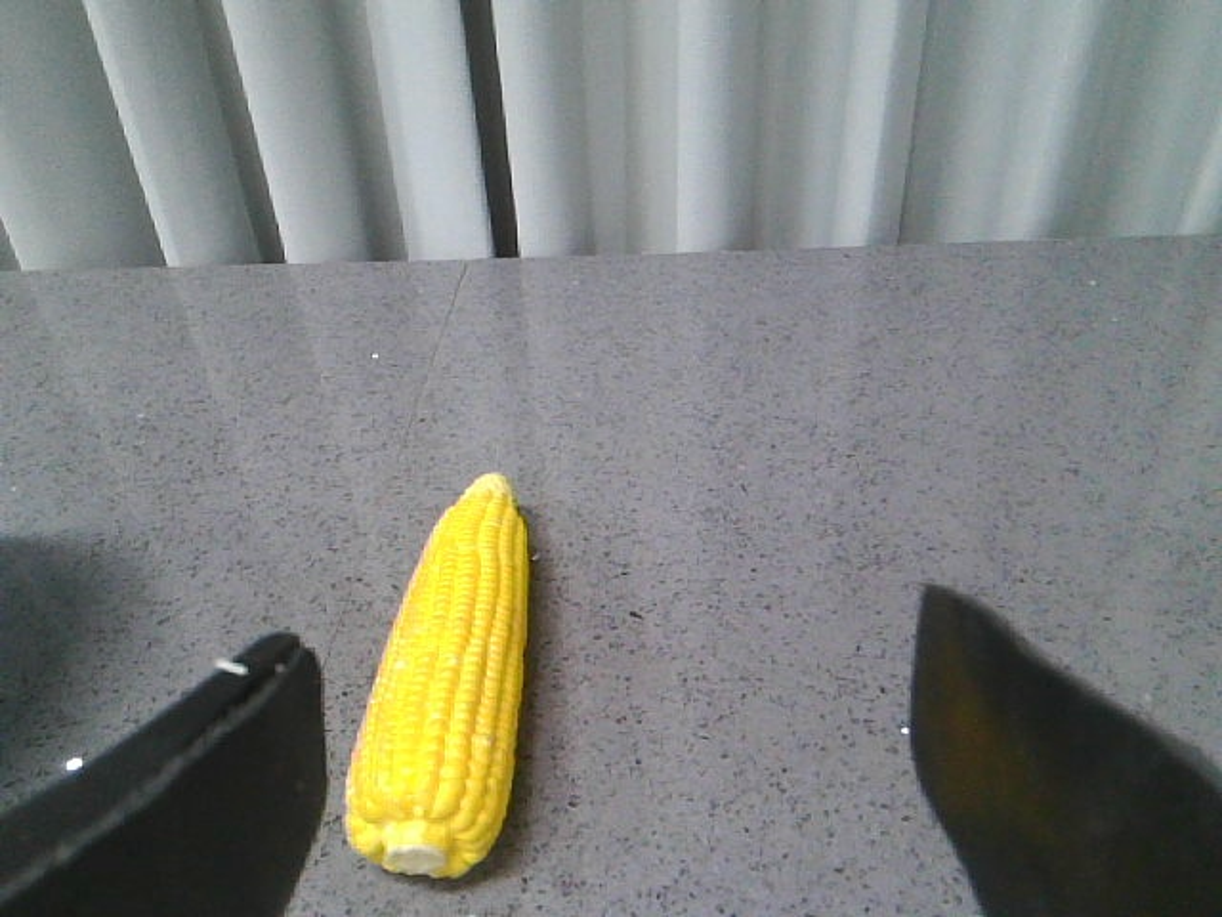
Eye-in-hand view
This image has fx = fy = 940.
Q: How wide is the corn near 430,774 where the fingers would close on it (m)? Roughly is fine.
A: 0.05
